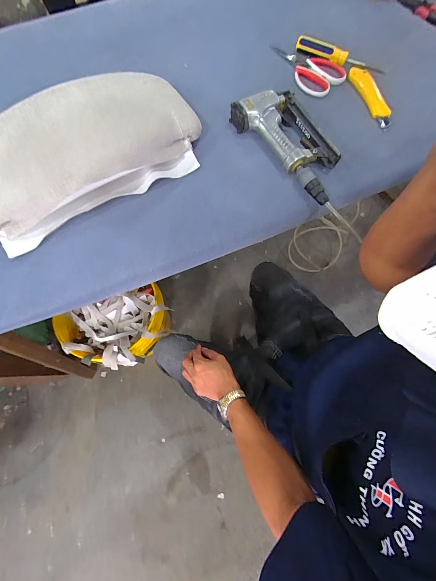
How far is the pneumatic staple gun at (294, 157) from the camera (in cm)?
47.2
